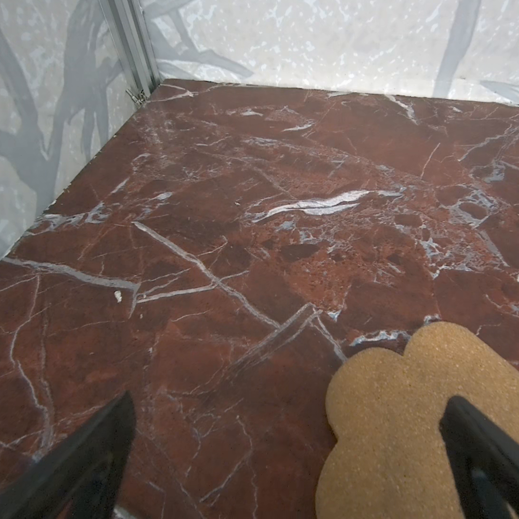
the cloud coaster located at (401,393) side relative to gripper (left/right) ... Right
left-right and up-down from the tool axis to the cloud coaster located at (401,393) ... Right: 2.3in, down: 2.1in
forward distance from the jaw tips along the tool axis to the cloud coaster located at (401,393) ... 1.9in
